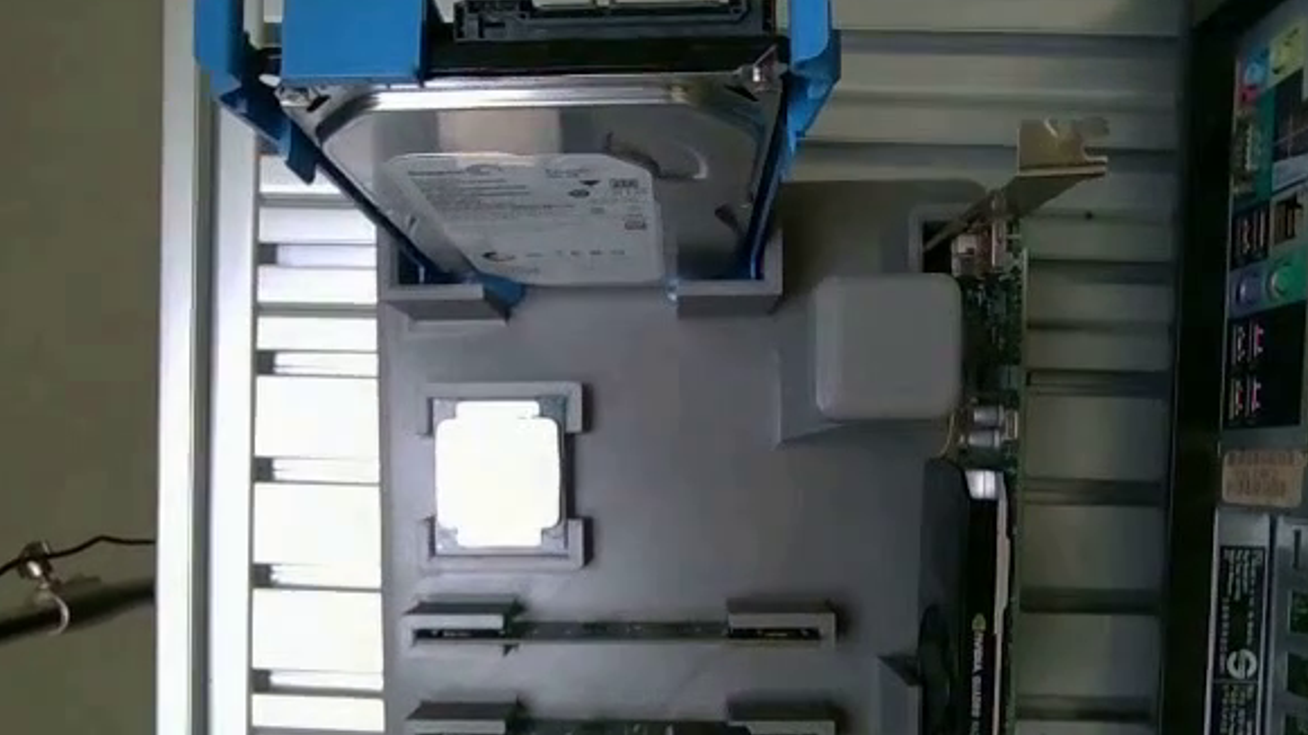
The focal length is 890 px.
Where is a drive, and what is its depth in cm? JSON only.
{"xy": [528, 195], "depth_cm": 21.9}
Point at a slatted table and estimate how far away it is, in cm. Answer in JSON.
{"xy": [319, 422], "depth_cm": 32.8}
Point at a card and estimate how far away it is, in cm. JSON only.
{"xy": [973, 605], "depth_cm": 24.2}
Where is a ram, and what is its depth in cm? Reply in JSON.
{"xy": [621, 627], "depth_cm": 31.4}
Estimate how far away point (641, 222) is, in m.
0.24
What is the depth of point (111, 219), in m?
1.20
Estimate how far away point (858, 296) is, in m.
0.17
